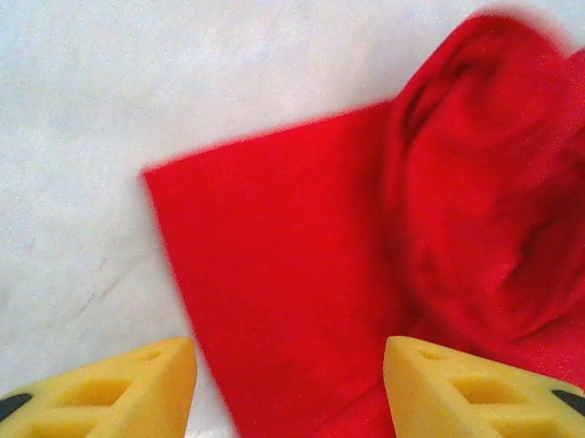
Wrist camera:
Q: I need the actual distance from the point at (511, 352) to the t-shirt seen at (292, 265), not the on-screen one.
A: roughly 9.4 cm
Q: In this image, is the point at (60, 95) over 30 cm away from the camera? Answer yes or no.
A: no
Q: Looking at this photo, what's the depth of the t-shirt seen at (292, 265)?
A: Estimated at 15.9 cm.
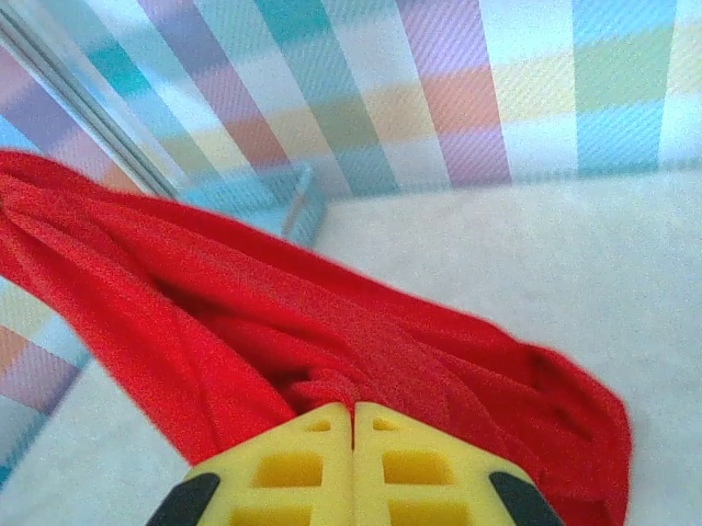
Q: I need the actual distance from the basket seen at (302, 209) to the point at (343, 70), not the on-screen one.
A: roughly 20.3 cm
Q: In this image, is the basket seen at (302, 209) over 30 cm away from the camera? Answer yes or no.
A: yes
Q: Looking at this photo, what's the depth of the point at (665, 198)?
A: Estimated at 48.7 cm.
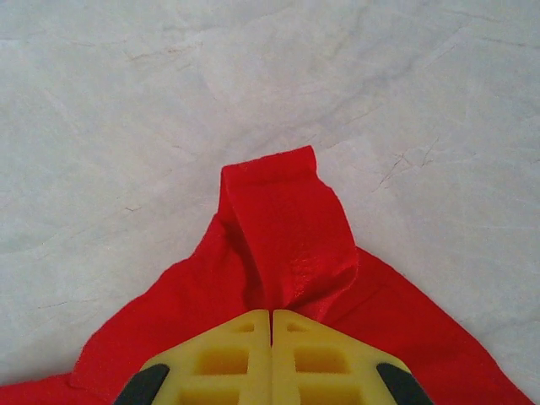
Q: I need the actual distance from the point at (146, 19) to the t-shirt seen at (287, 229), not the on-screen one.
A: roughly 20.7 cm
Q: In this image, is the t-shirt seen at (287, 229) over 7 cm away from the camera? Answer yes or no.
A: yes
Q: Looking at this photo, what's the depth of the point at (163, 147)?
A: Estimated at 22.8 cm.
